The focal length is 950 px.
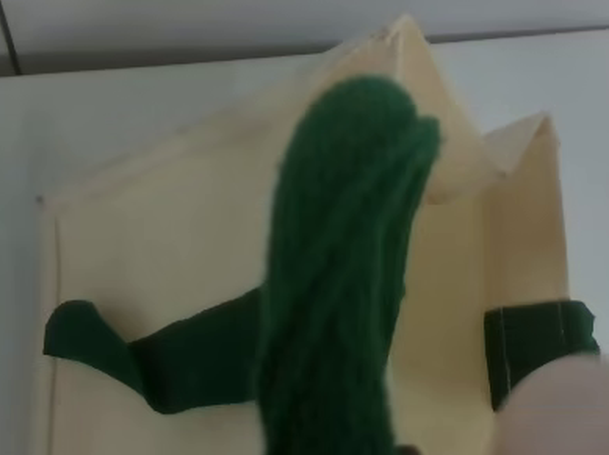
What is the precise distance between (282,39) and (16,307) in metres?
0.207

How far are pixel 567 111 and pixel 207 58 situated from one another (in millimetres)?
209

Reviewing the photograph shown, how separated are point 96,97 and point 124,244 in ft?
0.306

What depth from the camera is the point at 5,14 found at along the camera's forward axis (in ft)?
1.601

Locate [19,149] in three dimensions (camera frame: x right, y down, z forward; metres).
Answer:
(-0.150, -0.041, 0.505)

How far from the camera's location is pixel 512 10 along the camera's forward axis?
546 millimetres

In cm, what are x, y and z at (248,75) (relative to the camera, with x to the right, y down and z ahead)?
(-3.1, -8.4, 53.5)

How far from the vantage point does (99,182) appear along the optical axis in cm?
49.3

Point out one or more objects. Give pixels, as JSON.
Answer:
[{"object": "strap", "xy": [337, 313]}]

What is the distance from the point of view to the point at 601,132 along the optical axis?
0.551m

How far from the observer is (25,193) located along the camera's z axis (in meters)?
0.498

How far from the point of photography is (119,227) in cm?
47.9

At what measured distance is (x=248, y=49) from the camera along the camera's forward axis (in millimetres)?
549

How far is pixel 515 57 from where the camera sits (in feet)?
1.835

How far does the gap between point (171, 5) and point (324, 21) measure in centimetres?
8.6
